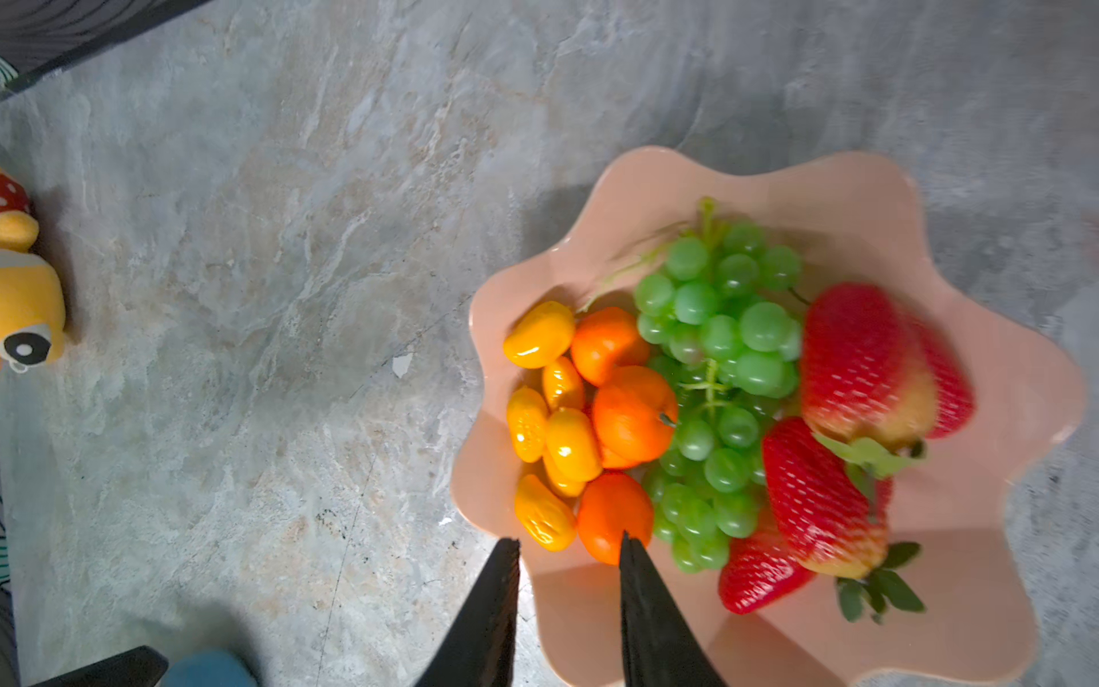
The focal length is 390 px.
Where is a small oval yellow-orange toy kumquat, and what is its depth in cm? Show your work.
Position in the image: (544, 513)
Opposite edges: (517, 490), (571, 541)
Size in the image = √((571 - 517)² + (541 - 490)²) = 74 px
True size ≈ 3.8 cm
Distance = focal length · true size / size in the image = 390 · 3.8 / 74 = 20.0 cm
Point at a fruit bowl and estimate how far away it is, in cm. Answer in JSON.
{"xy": [837, 206], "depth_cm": 16.7}
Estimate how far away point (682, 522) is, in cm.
18.8
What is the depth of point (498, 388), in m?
0.218
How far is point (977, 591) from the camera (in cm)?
15.1
